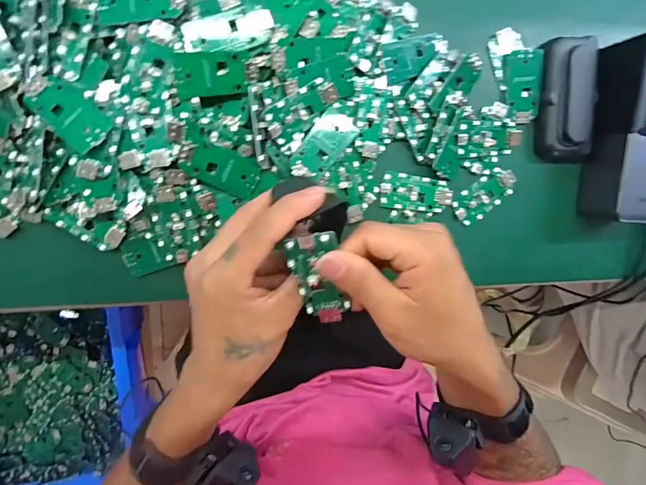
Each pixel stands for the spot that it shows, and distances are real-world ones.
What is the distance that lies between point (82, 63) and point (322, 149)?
0.19 meters

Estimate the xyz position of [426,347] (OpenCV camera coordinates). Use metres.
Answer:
(0.062, 0.062, 0.236)

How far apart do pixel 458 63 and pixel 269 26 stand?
0.536 feet

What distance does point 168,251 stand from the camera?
0.33 metres

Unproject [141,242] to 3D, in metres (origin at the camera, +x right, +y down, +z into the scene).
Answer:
(-0.149, 0.000, 0.326)

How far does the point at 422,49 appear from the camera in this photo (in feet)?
1.12

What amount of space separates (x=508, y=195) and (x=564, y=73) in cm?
11.4

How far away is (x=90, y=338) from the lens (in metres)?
0.66

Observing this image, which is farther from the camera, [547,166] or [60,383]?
[60,383]

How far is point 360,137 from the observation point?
337mm

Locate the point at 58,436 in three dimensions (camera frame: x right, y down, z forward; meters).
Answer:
(-0.435, 0.319, 0.654)

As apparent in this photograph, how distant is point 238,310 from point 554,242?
32.8 cm

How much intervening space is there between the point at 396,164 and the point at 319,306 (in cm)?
16.4

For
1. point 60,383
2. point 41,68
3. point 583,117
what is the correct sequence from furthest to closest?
point 60,383, point 583,117, point 41,68

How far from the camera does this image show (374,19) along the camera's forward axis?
331 mm

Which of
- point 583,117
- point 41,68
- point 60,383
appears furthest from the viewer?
point 60,383

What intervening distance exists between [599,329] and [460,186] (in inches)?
16.99

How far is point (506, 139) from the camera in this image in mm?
366

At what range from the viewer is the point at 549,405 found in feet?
4.16

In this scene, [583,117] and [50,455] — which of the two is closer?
[583,117]

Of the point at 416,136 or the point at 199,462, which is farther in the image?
the point at 416,136

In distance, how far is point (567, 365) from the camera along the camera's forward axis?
74.6cm

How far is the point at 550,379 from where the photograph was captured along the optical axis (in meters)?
0.76
